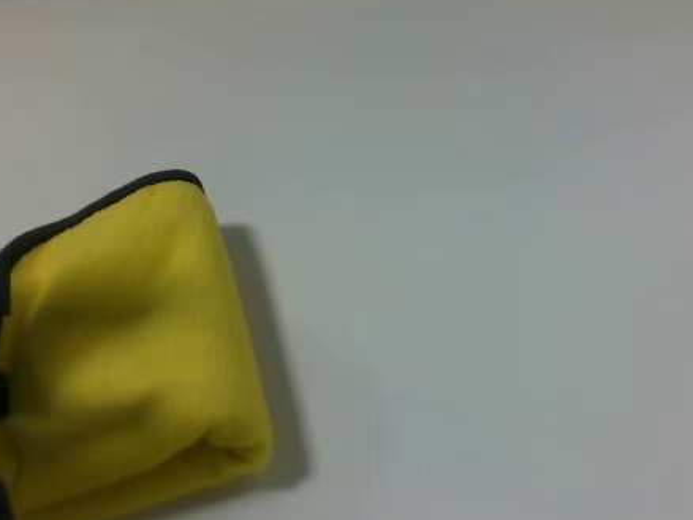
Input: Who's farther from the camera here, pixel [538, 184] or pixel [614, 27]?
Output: Pixel [614, 27].
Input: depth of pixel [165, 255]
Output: Roughly 0.474 meters.
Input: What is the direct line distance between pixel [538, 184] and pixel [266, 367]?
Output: Roughly 0.195 meters.
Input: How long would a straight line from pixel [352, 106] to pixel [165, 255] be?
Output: Roughly 0.182 meters.
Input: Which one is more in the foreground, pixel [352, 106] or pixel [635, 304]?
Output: Pixel [635, 304].
